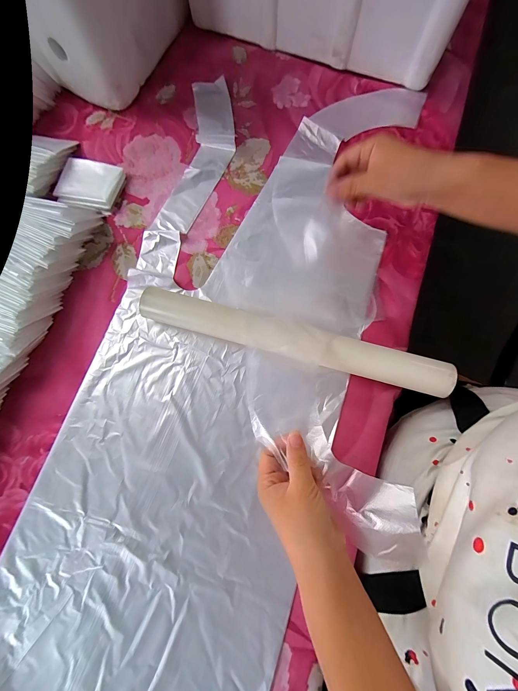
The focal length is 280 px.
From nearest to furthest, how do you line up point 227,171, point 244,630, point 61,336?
point 244,630
point 61,336
point 227,171

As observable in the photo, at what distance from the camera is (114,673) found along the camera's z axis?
0.269m

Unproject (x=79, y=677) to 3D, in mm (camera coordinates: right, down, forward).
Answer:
(-174, 322, 268)

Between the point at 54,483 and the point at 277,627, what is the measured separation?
0.279m

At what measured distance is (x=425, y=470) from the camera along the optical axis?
0.952 feet

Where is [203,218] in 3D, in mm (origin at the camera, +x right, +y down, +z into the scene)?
(-77, -176, 384)

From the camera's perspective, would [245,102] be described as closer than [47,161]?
No

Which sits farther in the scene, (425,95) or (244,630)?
(425,95)

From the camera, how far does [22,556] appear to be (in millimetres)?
294

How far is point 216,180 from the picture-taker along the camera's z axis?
39.5 centimetres

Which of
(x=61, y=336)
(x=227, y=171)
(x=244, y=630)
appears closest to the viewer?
(x=244, y=630)

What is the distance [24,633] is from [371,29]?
0.811 meters

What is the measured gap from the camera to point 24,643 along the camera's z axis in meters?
0.274

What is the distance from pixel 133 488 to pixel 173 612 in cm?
12.6

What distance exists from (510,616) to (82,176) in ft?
1.918

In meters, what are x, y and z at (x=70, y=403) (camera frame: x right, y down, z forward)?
(-0.225, 0.070, 0.330)

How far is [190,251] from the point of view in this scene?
37.4 cm

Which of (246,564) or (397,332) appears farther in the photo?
(397,332)

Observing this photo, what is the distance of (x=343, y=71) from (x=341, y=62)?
0.012 metres

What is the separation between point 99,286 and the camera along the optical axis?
364 mm

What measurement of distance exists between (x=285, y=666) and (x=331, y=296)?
390 mm

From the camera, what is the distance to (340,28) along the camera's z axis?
1.241ft

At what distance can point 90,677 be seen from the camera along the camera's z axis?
0.269 metres
